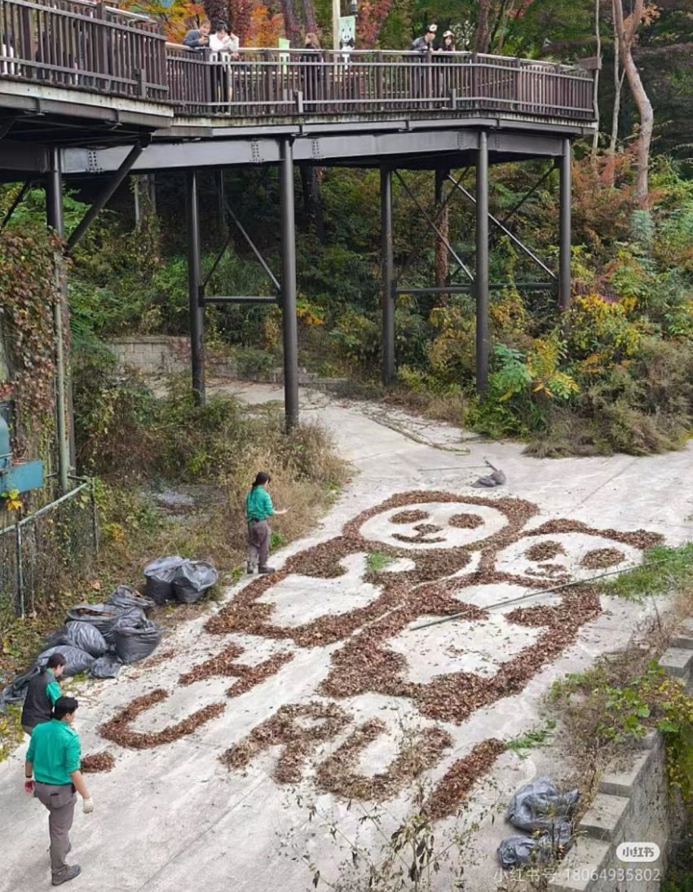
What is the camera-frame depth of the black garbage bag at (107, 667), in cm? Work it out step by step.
Edges: (91, 667), (122, 667)
Physical size across the line of sight: about 31.8 cm
Apparent size = 122 - 91 = 31 px
Focal length: about 1090 px
Depth = focal length * physical size / apparent size = 1090 * 31.8 / 31 = 1118.1 cm
